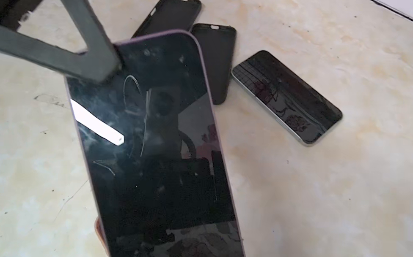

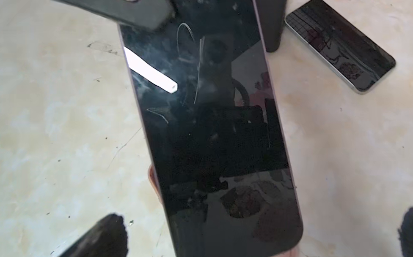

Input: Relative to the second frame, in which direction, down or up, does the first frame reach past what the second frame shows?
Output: Up.
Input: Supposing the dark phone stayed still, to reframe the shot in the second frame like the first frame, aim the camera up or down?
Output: Up.
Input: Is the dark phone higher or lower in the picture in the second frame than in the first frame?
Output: Higher.
